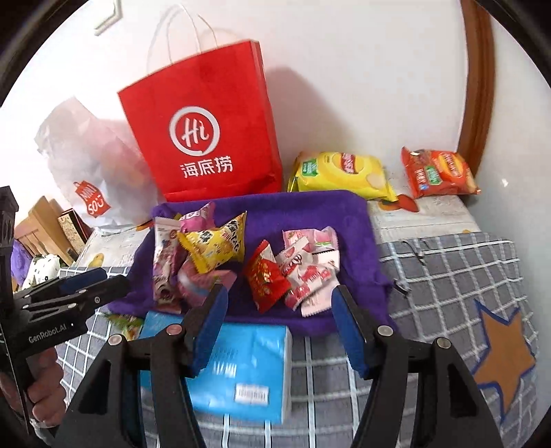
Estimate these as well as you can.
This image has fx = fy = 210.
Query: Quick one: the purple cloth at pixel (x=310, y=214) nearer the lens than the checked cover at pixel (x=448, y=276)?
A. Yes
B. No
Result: B. No
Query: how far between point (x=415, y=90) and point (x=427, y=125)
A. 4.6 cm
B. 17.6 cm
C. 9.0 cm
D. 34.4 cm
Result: C. 9.0 cm
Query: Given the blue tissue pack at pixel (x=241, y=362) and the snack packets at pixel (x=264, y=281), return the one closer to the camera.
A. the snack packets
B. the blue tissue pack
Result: B. the blue tissue pack
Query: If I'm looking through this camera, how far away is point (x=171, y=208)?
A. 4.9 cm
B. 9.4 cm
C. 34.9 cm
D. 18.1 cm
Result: C. 34.9 cm
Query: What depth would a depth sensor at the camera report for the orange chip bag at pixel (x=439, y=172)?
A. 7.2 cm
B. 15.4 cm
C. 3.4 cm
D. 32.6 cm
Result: D. 32.6 cm
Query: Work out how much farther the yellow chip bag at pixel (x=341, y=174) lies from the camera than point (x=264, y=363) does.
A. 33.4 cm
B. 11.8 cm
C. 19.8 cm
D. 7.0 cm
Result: C. 19.8 cm
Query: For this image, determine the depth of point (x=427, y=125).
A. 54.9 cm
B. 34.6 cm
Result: B. 34.6 cm
